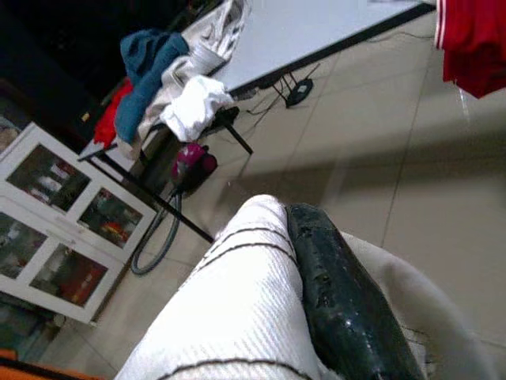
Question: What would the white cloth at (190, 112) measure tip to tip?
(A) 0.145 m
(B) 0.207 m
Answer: (A) 0.145 m

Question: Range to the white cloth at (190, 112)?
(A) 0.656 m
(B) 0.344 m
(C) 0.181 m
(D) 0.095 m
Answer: (A) 0.656 m

